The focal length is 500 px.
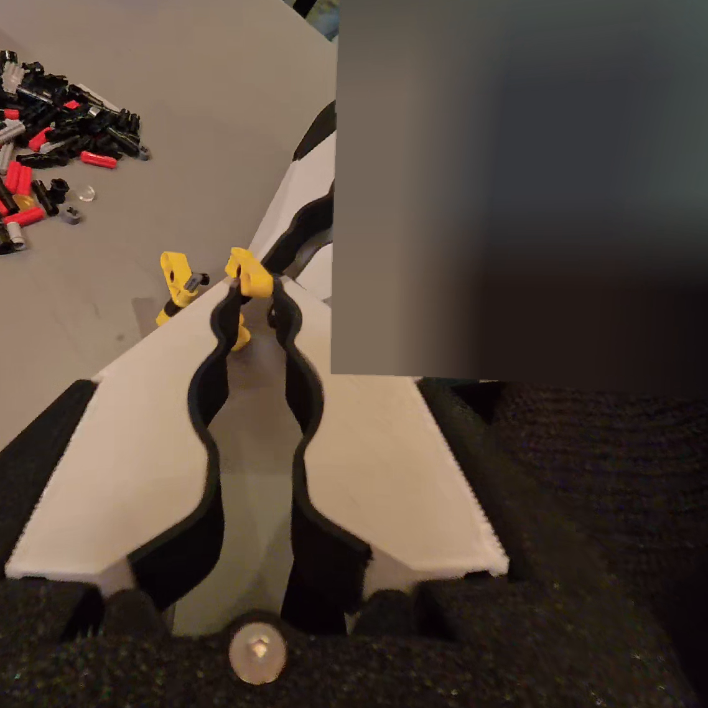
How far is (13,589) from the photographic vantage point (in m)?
0.055

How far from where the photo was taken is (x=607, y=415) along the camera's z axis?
0.717 ft

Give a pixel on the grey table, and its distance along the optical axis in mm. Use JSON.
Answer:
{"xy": [27, 356], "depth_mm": 150}

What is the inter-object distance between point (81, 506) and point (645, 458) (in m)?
0.194

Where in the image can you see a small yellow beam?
(249, 276)

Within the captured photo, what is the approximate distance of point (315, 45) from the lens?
48.8cm

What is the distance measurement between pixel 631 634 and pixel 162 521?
2.28 inches

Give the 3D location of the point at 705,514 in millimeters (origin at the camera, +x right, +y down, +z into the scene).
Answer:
(103, 48, 179)

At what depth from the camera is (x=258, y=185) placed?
0.294m

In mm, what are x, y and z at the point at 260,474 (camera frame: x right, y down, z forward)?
(-38, 46, 191)

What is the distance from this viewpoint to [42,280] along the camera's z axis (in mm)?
167

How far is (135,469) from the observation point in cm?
7.3

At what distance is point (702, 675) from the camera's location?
6.06 inches

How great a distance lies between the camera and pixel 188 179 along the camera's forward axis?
0.253 m

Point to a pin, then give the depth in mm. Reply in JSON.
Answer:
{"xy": [178, 285], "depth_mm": 181}
